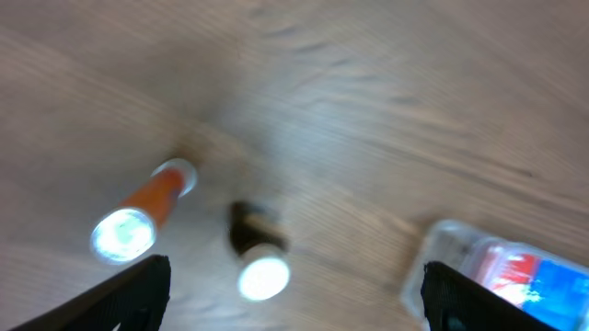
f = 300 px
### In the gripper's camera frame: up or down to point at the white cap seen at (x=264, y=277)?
down

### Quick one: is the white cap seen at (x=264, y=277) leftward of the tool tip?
yes

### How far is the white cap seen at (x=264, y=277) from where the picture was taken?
approximately 19.4cm

